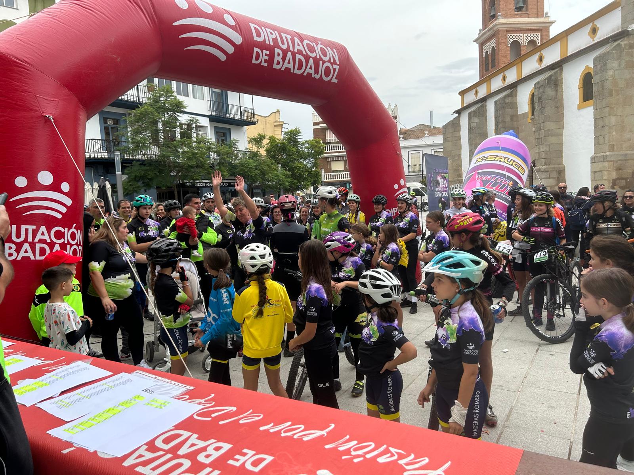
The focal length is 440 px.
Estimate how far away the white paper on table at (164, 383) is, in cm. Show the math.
Opposite edges: (131, 373), (186, 391)
Actual span ≈ 28.4 cm
Span in pixels = √((186 - 131)² + (391 - 373)²) = 58 px
Depth = focal length · actual span / span in pixels = 440 · 28.4 / 58 = 215.4 cm
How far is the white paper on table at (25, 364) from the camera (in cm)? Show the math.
Opposite edges: (7, 372), (41, 360)
Actual span ≈ 20.9 cm
Span in pixels = √((41 - 7)² + (372 - 360)²) = 36 px
Depth = focal length · actual span / span in pixels = 440 · 20.9 / 36 = 255.4 cm
